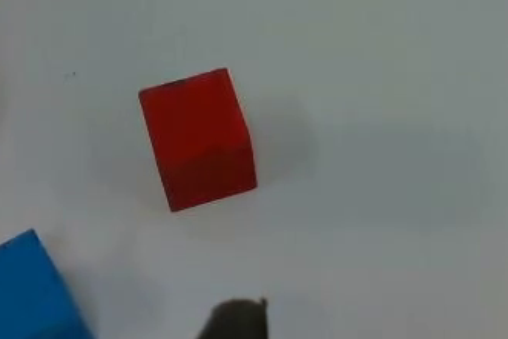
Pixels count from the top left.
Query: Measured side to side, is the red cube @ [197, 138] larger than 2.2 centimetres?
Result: Yes
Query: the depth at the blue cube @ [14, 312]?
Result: The estimated depth of the blue cube @ [14, 312] from the camera is 41.9 centimetres.
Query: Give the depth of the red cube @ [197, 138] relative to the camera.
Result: From the viewpoint of this photo, the red cube @ [197, 138] is 46.9 centimetres away.
